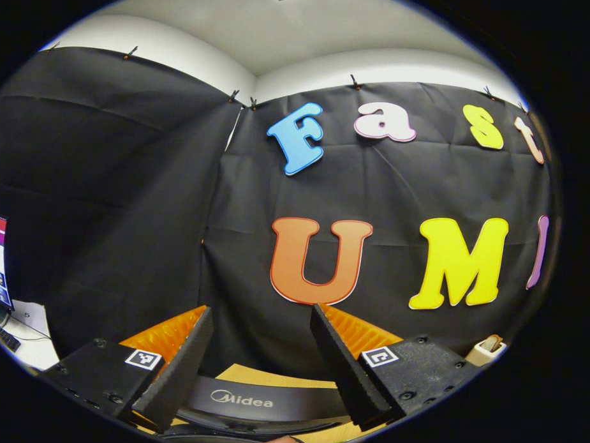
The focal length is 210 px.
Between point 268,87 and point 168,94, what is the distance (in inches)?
25.65

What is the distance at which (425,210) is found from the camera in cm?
46.8

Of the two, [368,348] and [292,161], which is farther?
[292,161]

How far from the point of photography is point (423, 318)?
0.40m

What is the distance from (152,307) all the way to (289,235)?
1.778 ft

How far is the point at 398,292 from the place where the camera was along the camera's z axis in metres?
0.45

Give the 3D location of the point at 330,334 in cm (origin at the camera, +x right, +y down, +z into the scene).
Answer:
(2.2, 7.2, 9.8)

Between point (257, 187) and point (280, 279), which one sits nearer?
point (280, 279)

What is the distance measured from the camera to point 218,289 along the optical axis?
61.2 cm

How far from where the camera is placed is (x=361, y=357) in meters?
0.07

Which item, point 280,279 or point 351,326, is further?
point 280,279

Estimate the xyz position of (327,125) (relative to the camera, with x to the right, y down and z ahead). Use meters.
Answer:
(0.130, -0.393, 0.657)

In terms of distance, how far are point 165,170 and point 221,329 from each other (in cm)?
67.3

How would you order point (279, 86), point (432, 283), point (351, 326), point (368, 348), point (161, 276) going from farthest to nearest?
point (279, 86) → point (161, 276) → point (432, 283) → point (351, 326) → point (368, 348)

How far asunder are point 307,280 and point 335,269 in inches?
3.40

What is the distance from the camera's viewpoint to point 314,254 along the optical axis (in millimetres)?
560

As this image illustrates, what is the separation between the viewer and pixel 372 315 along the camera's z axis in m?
0.46

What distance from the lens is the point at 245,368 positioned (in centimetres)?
51.1

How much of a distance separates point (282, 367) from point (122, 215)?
76.8 cm

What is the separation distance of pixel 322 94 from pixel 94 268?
1126mm

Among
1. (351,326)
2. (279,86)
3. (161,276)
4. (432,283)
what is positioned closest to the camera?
(351,326)

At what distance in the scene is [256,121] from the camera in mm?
792

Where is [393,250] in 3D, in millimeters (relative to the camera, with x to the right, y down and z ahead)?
(264, 85, 487)
